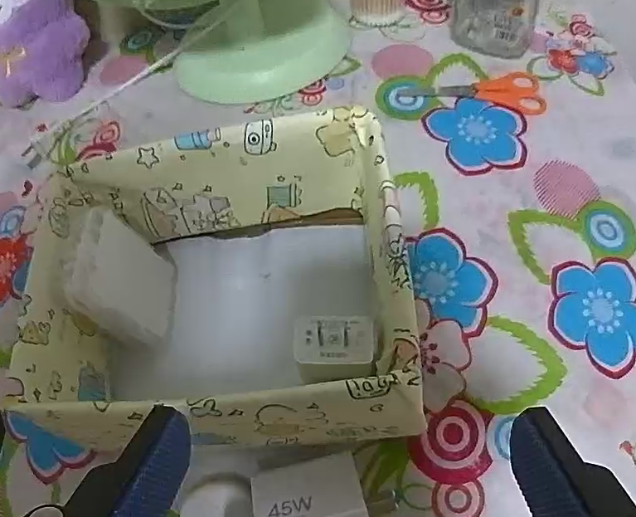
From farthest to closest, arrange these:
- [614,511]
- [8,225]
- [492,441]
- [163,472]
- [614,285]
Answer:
[8,225] > [614,285] > [492,441] > [163,472] > [614,511]

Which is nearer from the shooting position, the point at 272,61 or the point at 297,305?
the point at 297,305

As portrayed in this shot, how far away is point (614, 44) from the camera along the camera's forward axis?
56.7 cm

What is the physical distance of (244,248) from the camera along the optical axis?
1.129 feet

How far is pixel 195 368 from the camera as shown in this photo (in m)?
0.31

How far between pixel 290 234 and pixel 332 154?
0.08m

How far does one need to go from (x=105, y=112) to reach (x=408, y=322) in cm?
39.6

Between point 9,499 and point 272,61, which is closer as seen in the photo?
point 9,499

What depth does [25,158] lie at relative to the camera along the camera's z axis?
17.61 inches

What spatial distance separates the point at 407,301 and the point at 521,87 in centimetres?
29.6

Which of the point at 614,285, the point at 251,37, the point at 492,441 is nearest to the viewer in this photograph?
the point at 492,441

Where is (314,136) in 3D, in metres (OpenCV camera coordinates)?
(-0.002, -0.067, 0.278)

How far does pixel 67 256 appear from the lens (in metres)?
0.27

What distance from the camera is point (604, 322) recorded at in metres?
0.29

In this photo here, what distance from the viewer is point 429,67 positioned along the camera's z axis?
0.43 m

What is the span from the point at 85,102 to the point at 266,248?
11.64 inches

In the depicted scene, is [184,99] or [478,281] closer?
[478,281]

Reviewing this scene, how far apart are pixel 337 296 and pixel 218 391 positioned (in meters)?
0.09

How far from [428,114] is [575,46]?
0.641ft

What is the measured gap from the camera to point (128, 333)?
29.0cm

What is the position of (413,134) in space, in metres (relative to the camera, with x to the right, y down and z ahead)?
(0.075, -0.099, 0.393)

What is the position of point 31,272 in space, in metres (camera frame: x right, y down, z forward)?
(-0.158, 0.006, 0.249)

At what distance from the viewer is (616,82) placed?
40.6 cm
